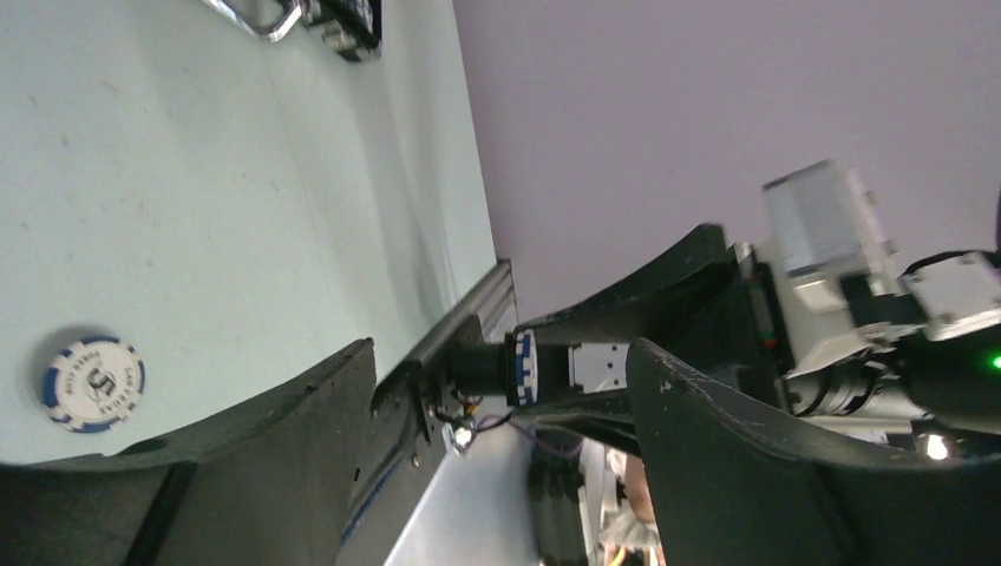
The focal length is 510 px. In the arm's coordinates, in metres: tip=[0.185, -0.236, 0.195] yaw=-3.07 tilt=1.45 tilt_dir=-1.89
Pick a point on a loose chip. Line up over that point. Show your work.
Loose chip: at (92, 382)
Going straight down, the gripper lands at: (54, 372)
Error right in the picture ≈ 0.015 m
Error up in the picture ≈ -0.003 m
Picture right, in the arm's axes = (cos(yaw), sin(yaw)) = (cos(-3.07), sin(-3.07)) = (-0.997, -0.072)
Picture up, in the arm's axes = (-sin(yaw), cos(yaw)) = (0.072, -0.997)
Move = error right × picture right + error up × picture up = 0.015 × (-0.997, -0.072) + (-0.003) × (0.072, -0.997) = (-0.015, 0.002) m
New position = tip + move = (0.185, -0.236) + (-0.015, 0.002) = (0.170, -0.234) m
Distance to move = √((-0.015)² + 0.002²) = 0.015 m
Lined up before the move (within 0.02 m)? 0.015 < 0.02, so yes
